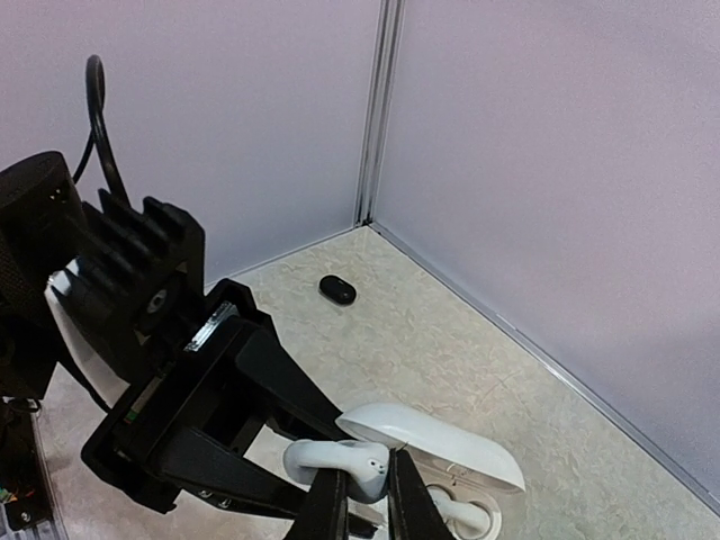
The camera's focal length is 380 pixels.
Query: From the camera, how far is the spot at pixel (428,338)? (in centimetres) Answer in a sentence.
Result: I'd estimate 59.3cm.
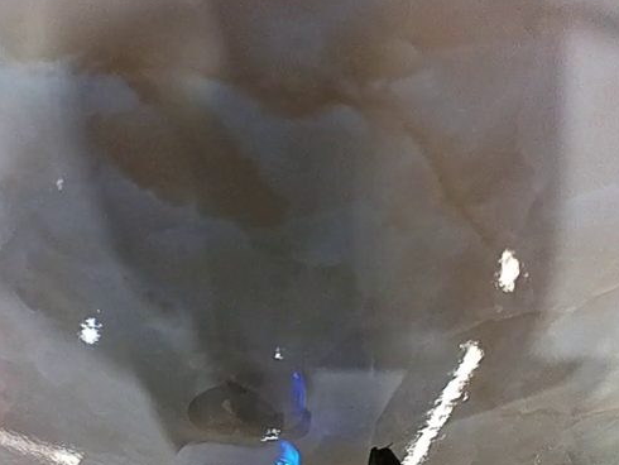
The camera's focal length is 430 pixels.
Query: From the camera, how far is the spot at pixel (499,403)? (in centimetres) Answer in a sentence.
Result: I'd estimate 8.5cm.
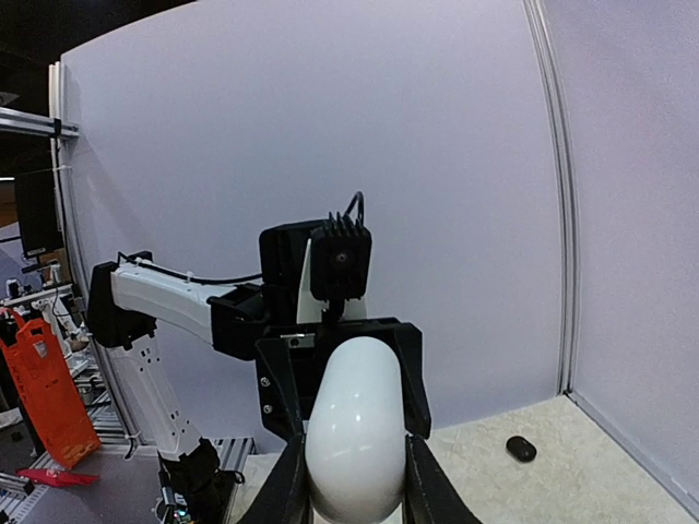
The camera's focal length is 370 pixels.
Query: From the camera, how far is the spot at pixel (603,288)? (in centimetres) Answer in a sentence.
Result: I'd estimate 60.5cm.
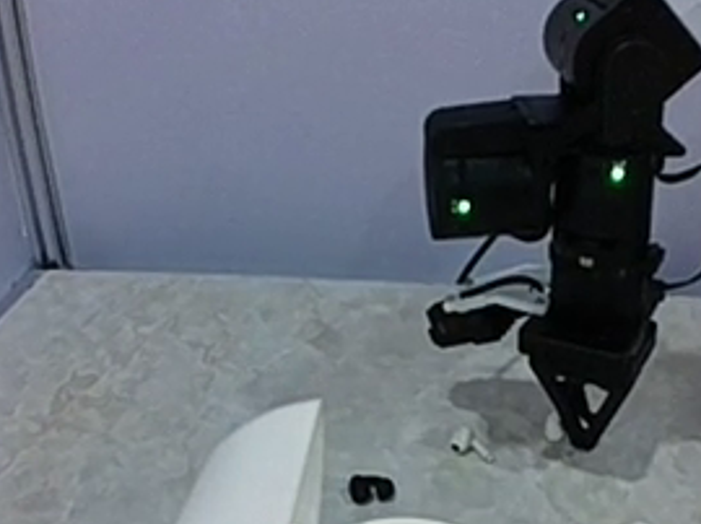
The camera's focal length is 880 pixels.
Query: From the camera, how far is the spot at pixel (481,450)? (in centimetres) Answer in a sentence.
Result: I'd estimate 55.8cm.
